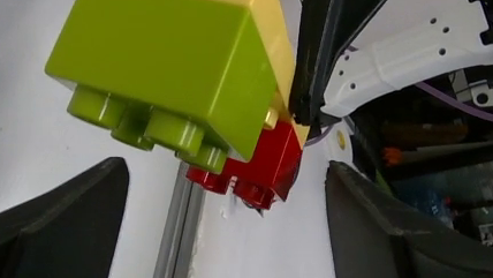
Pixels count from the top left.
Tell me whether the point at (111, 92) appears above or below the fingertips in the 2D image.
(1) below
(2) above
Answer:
2
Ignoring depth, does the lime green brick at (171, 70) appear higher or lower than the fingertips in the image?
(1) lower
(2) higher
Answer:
2
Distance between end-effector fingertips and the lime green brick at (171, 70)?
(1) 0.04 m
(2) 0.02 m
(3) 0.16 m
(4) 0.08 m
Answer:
4
